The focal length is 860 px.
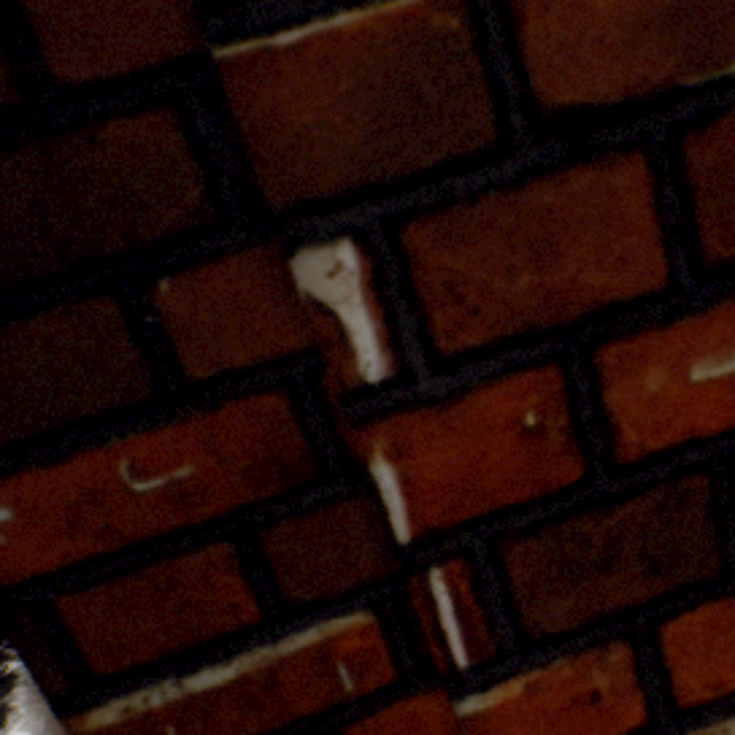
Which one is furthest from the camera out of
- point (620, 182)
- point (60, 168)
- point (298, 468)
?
point (298, 468)

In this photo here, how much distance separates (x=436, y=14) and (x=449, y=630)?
328 mm

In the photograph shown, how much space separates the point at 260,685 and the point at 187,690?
0.05 m

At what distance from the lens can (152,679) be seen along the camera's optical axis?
664 mm

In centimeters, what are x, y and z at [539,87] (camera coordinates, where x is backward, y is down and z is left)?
(-45, -13, -9)

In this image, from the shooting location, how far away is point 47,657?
653mm

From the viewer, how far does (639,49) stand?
45 centimetres

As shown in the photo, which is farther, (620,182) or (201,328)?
(201,328)

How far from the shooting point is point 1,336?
607mm

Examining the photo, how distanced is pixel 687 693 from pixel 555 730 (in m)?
0.09

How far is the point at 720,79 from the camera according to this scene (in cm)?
45

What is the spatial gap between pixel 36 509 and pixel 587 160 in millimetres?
435

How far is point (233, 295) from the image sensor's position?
0.61 meters

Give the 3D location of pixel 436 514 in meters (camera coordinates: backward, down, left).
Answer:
(-0.49, 0.09, -0.04)

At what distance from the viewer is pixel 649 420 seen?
486mm

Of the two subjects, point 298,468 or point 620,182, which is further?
point 298,468

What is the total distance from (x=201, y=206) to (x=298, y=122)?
0.17m

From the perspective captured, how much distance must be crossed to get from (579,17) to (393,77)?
10 centimetres

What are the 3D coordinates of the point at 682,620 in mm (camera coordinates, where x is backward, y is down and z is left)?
(-516, 162, -202)

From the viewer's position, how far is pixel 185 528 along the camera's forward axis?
0.64m

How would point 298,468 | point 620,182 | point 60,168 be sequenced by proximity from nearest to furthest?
point 620,182 → point 60,168 → point 298,468

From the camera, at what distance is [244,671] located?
0.67 meters
